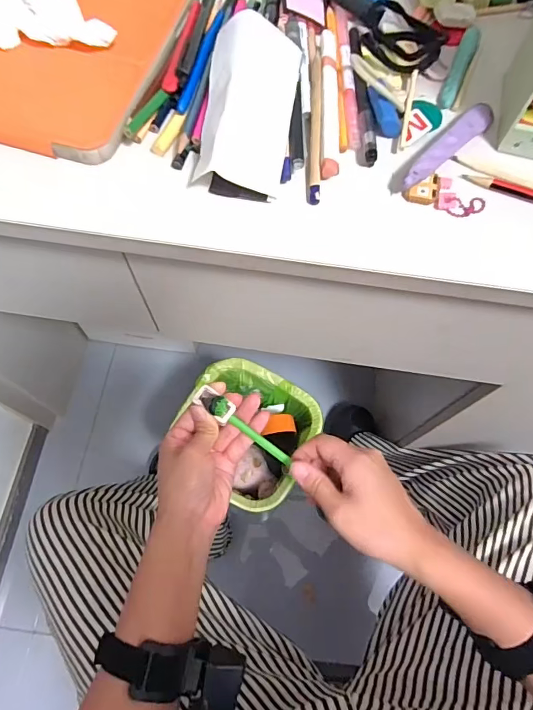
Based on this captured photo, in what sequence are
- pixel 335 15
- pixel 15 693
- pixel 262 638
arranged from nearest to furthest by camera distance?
1. pixel 335 15
2. pixel 262 638
3. pixel 15 693

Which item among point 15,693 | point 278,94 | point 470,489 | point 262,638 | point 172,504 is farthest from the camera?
point 15,693

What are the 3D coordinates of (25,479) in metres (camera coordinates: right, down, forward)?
(-0.518, 0.271, 0.937)

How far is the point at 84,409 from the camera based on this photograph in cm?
101.4

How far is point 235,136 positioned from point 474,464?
0.561m

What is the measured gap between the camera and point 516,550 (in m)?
0.488

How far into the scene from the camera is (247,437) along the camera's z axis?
38.6 centimetres

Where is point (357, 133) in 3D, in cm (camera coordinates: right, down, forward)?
(6.5, -15.9, 32.5)

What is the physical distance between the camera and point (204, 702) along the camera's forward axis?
12.49 inches

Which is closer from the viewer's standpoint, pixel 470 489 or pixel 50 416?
pixel 470 489

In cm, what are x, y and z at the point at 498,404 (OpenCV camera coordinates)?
(35.9, 7.9, 67.8)

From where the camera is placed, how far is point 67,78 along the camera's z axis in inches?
13.03

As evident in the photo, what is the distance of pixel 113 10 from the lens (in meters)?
0.351

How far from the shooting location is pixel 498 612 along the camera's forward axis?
0.982 feet

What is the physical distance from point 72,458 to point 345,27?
0.946 m

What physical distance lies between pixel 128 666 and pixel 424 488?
1.710ft

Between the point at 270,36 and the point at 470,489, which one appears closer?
the point at 270,36

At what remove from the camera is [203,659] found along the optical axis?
1.067 ft

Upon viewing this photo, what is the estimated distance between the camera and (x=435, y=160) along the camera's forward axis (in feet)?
1.013

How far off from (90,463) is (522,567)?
86.1 centimetres

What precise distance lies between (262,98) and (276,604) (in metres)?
1.668

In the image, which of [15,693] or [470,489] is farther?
[15,693]

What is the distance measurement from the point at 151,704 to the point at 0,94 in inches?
17.58
